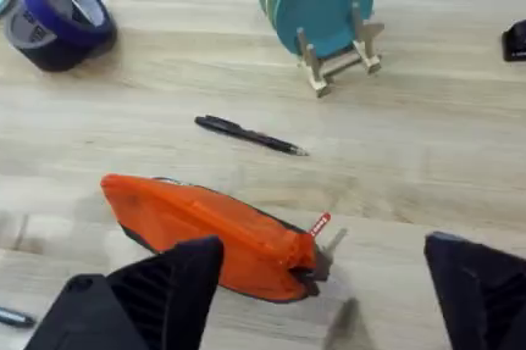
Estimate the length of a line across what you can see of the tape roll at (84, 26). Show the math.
Physical size ≈ 8.5 cm
Edge pixels: (42, 23), (112, 23)
Size in the image = 112 − 42 = 70 px
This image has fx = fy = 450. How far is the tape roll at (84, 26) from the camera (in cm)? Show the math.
Distance from the camera = focal length × physical size ÷ size in the image = 450 × 8.5 ÷ 70 = 54.6 cm
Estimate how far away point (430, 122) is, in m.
0.499
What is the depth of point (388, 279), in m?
0.449
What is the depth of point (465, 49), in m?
0.523
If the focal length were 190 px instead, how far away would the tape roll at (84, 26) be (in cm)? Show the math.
Distance from the camera = focal length × physical size ÷ size in the image = 190 × 8.5 ÷ 70 = 23.1 cm
